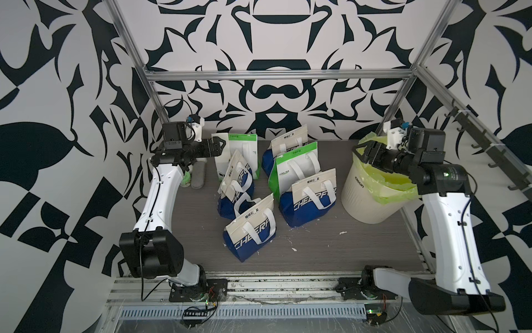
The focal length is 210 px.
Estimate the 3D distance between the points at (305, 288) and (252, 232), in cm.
30.4
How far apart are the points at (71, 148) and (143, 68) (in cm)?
49.3
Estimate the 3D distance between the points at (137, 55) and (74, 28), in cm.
27.8
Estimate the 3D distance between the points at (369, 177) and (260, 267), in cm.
52.3
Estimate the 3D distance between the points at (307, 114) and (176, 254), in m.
0.935
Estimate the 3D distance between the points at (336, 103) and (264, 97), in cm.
38.3
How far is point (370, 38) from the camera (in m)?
0.863
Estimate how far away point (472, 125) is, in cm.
66.2
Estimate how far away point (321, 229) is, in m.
0.909
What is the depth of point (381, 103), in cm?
109.6
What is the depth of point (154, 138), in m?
1.068
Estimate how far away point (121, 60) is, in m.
0.823
